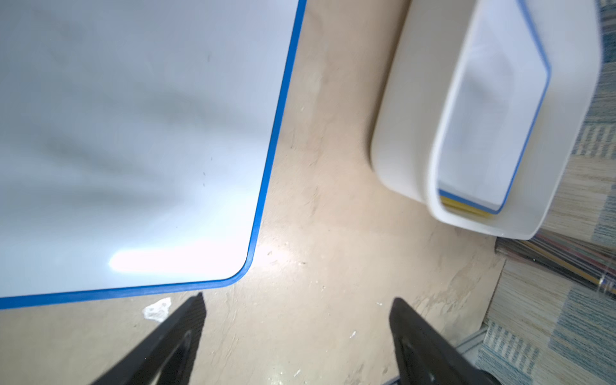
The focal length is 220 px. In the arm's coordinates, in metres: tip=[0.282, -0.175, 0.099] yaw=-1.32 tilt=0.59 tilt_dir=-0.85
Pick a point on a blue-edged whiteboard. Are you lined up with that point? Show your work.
Blue-edged whiteboard: at (133, 150)
Spot straight below the gripper: (242, 236)
Gap right in the picture ≈ -0.059 m
Gap up in the picture ≈ 0.063 m
Picture right, in the arm's axes = (cos(yaw), sin(yaw)) = (cos(-1.32), sin(-1.32)) = (0.248, -0.969)
Picture up, in the arm's axes = (-sin(yaw), cos(yaw)) = (0.969, 0.248)
Move = gap right × picture right + gap up × picture up = -0.059 × (0.248, -0.969) + 0.063 × (0.969, 0.248) = (0.046, 0.073) m
Target = tip + move = (0.282, -0.175) + (0.046, 0.073) = (0.328, -0.102) m
Distance to move = √(0.046² + 0.073²) = 0.086 m
Lined up (within 0.02 m)? 0.086 ≥ 0.02, so no
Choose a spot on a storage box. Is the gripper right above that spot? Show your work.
Storage box: at (406, 126)
Spot straight below the gripper: (242, 236)
Gap right in the picture ≈ 0.116 m
Gap up in the picture ≈ 0.077 m
Picture right, in the arm's axes = (cos(yaw), sin(yaw)) = (cos(-1.32), sin(-1.32)) = (0.248, -0.969)
Picture up, in the arm's axes = (-sin(yaw), cos(yaw)) = (0.969, 0.248)
Move = gap right × picture right + gap up × picture up = 0.116 × (0.248, -0.969) + 0.077 × (0.969, 0.248) = (0.103, -0.093) m
Target = tip + move = (0.282, -0.175) + (0.103, -0.093) = (0.385, -0.268) m
Distance to move = √(0.103² + (-0.093)²) = 0.139 m
Lined up (within 0.02 m)? 0.139 ≥ 0.02, so no
